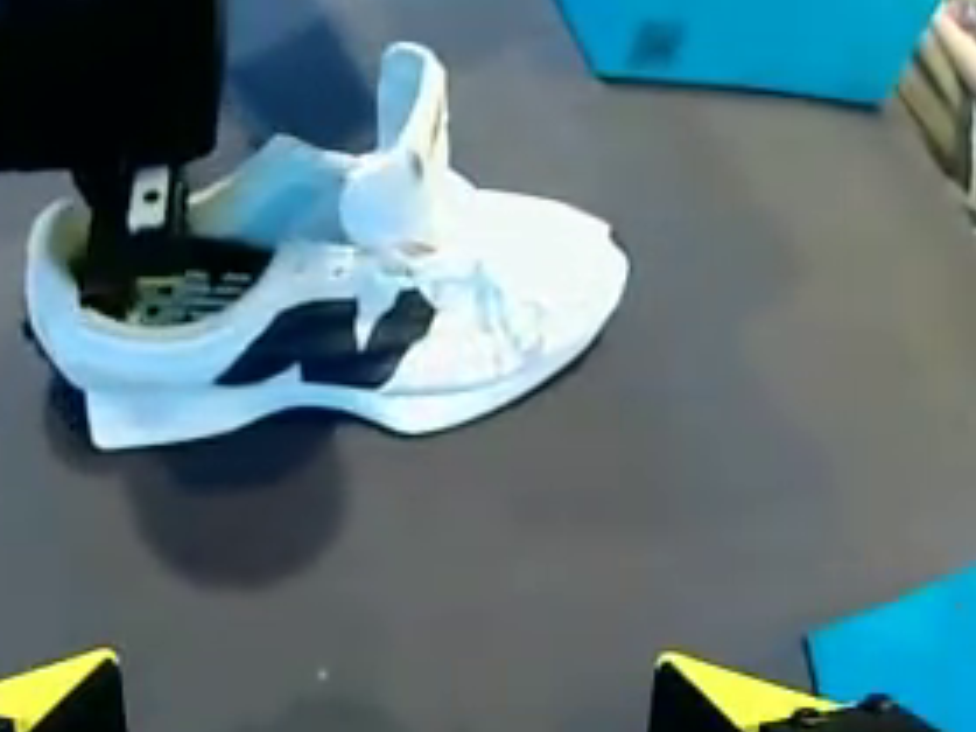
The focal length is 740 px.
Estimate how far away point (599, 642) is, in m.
0.324
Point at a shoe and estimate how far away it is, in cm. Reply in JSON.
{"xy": [421, 299], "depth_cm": 32.0}
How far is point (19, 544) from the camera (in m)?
0.325
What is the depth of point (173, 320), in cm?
32.3
